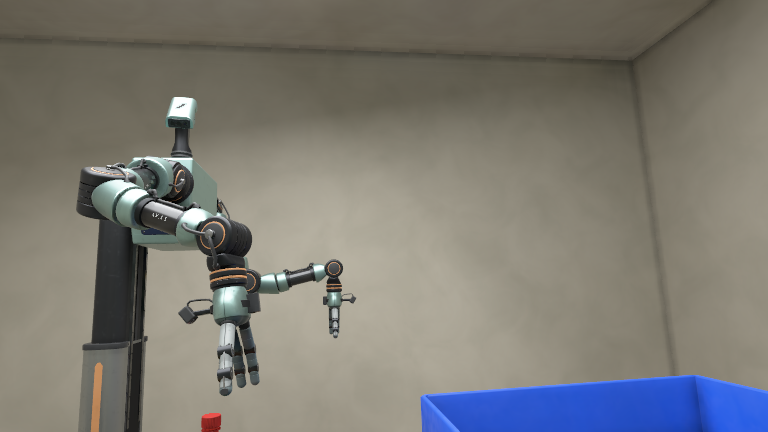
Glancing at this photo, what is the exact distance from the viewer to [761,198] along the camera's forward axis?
7.530ft

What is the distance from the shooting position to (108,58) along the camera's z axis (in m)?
2.720

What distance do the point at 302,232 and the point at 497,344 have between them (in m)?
1.387

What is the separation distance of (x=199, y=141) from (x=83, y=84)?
760 millimetres

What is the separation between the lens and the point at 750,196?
2354mm

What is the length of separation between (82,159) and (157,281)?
0.847m

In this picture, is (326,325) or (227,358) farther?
(326,325)

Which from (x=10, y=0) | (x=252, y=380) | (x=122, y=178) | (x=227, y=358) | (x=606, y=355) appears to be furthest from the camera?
(x=606, y=355)

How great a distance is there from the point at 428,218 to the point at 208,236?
218.3cm

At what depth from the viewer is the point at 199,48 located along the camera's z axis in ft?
9.210

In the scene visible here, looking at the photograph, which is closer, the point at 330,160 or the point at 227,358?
the point at 227,358

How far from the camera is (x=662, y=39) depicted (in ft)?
9.641

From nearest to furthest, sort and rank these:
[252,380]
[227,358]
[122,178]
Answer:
[227,358] < [252,380] < [122,178]

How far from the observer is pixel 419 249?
9.150ft

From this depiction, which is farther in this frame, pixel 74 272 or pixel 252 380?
pixel 74 272

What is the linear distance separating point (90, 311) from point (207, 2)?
1819mm

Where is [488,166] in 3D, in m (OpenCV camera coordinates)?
(0.691, -0.327, 2.943)

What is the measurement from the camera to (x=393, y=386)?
2633mm

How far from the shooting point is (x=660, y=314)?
293.8 cm

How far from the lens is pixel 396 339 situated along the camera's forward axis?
268.0 cm

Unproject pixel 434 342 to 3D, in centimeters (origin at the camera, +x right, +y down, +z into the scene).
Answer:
(30.7, 77.0, 270.8)

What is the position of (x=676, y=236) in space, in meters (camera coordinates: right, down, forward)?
(1.872, 0.131, 2.848)

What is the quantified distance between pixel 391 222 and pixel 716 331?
1.987 metres
